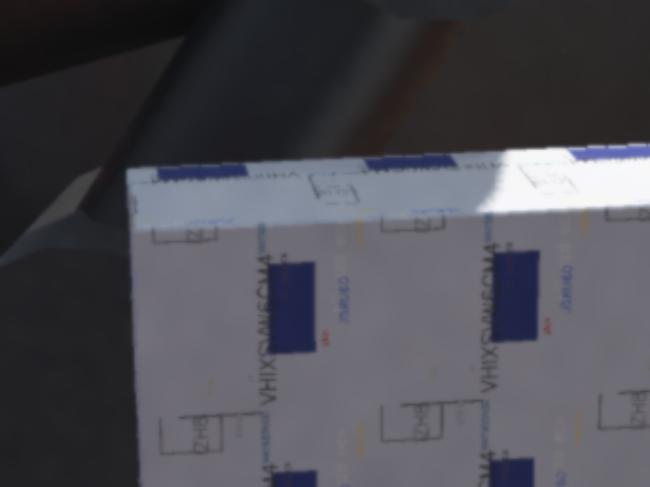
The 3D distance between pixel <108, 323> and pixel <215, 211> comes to 0.128 m.
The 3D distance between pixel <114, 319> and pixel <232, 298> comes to 0.128 m.
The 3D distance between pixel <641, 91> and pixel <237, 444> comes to 0.410 m.
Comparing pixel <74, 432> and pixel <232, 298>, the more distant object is pixel <74, 432>.
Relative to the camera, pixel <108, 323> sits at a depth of 0.629 m.
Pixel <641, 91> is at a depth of 0.874 m.
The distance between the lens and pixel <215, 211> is 0.514 m.
